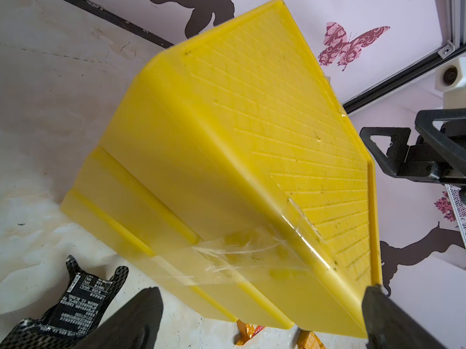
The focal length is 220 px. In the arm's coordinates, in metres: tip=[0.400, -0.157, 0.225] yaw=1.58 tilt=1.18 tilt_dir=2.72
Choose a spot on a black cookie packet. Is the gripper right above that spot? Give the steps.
Black cookie packet: pixel (40, 339)
Spot straight below the gripper: (113, 307)
Error right in the picture ≈ -0.049 m
Error up in the picture ≈ -0.022 m
Picture right, in the arm's axes = (cos(yaw), sin(yaw)) = (cos(1.58), sin(1.58)) = (-0.009, 1.000)
Picture up, in the arm's axes = (-sin(yaw), cos(yaw)) = (-1.000, -0.009)
Move = error right · picture right + error up · picture up = -0.049 · (-0.009, 1.000) + (-0.022) · (-1.000, -0.009) = (0.022, -0.049) m
Target = tip + move = (0.400, -0.157) + (0.022, -0.049) = (0.422, -0.206) m
Length of the move = √(0.022² + (-0.049)²) = 0.054 m
Lined up (within 0.02 m)? 0.054 ≥ 0.02, so no
